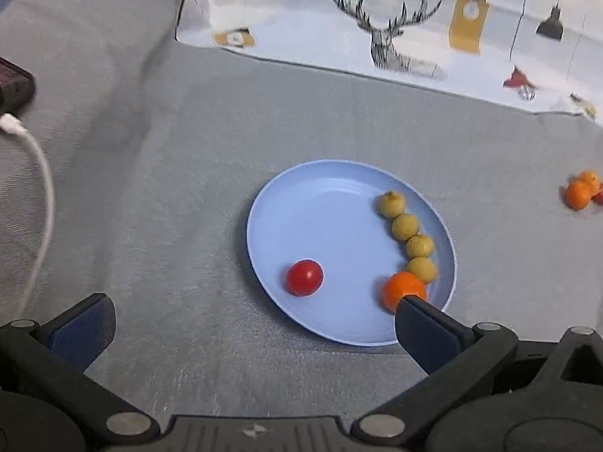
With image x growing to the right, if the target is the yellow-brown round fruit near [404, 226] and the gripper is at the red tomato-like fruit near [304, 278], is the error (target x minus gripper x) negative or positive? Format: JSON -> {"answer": "positive"}
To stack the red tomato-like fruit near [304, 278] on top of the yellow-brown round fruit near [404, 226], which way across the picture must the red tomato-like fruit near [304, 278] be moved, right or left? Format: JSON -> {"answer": "right"}
